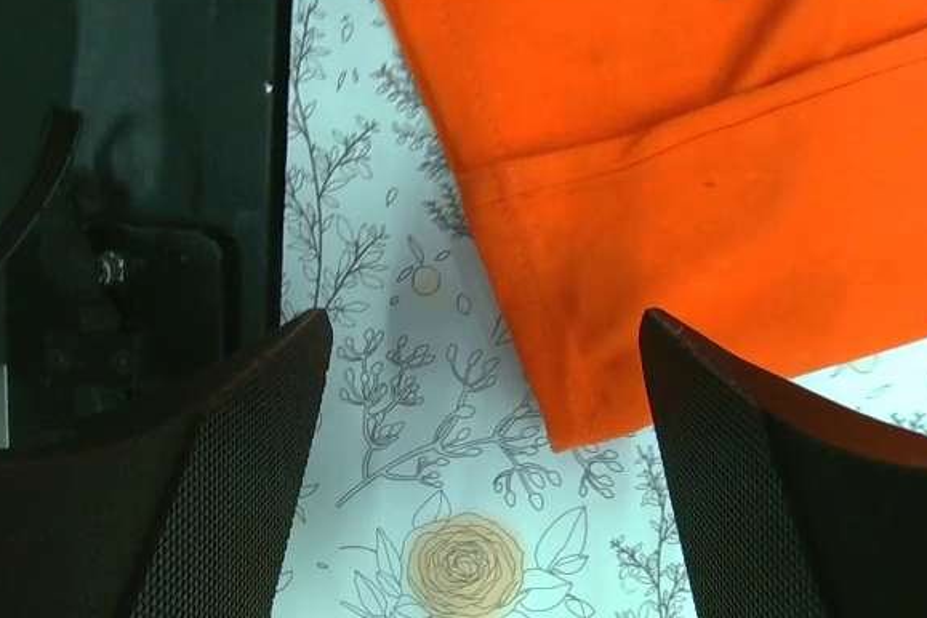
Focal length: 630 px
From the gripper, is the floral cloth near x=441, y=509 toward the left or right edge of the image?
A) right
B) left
B
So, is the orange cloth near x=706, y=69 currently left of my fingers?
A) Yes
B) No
B
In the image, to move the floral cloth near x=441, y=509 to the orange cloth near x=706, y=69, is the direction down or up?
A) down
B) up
B
